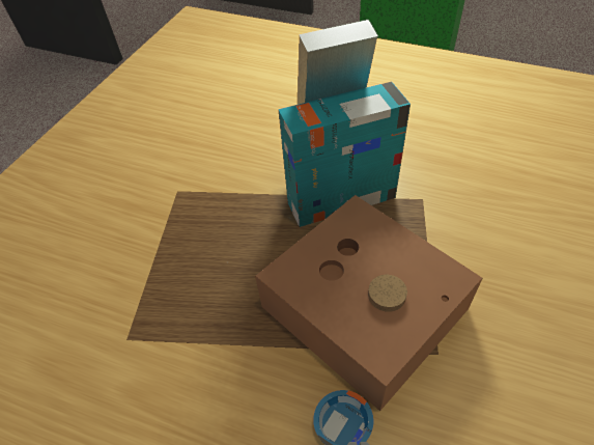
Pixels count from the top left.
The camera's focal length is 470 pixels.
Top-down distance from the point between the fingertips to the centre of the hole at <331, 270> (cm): 21
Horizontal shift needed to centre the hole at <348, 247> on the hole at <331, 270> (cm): 3
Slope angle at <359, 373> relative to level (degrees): 90
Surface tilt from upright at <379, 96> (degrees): 90
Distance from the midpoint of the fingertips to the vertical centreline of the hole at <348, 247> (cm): 24
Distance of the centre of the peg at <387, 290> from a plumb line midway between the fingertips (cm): 19
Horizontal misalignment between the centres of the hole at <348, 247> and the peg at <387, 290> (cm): 7
